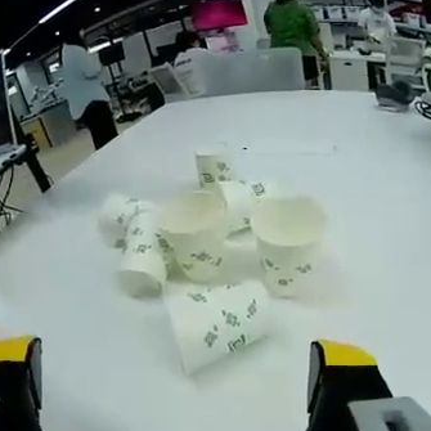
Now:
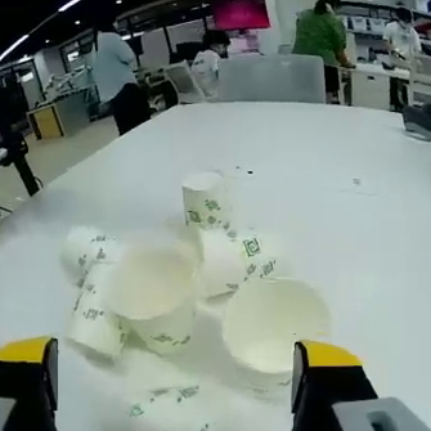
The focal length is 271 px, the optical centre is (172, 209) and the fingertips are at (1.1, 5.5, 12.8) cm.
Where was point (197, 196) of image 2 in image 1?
[209, 160]
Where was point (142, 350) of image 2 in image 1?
[180, 282]
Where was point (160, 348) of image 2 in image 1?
[198, 272]
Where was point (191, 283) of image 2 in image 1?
[218, 215]
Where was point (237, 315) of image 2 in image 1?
[261, 218]
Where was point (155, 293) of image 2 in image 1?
[195, 219]
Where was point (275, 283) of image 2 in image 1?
[287, 199]
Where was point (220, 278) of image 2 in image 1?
[238, 214]
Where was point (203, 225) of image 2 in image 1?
[217, 182]
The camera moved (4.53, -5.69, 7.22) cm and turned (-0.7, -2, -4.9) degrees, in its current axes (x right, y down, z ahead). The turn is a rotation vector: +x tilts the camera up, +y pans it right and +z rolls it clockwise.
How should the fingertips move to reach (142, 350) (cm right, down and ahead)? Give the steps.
Match in image 1: (180, 282)
Lens distortion: too large to triangulate
Depth ≈ 24.3 cm
Right of the camera ≈ -3.0 cm
Down from the camera ≈ 14.0 cm
From the fingertips = (right, down, depth) - fingertips = (-3.0, 14.0, 24.3) - (1.1, 5.5, 12.8) = (-4.1, 8.5, 11.5) cm
Between the fingers? no
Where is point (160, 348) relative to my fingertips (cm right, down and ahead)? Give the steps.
Match in image 1: (198, 272)
Lens distortion: too large to triangulate
Depth ≈ 22.2 cm
Right of the camera ≈ -1.1 cm
Down from the camera ≈ 12.5 cm
From the fingertips = (right, down, depth) - fingertips = (-1.1, 12.5, 22.2) - (1.1, 5.5, 12.8) = (-2.2, 7.0, 9.4) cm
Between the fingers? no
